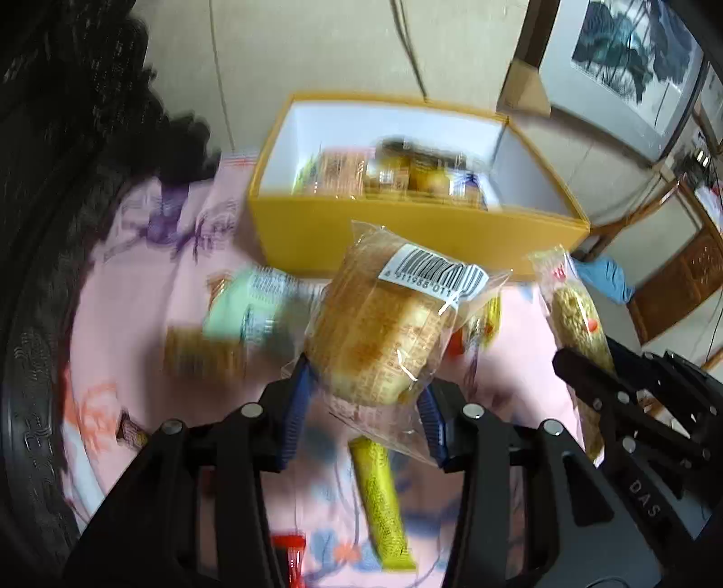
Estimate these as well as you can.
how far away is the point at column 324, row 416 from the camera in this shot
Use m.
0.221 m
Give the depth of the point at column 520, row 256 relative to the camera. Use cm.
25.5 cm
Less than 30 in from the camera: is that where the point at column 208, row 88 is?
yes
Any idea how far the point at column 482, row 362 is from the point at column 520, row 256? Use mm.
117 mm
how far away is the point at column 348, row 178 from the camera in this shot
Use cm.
31.8 cm
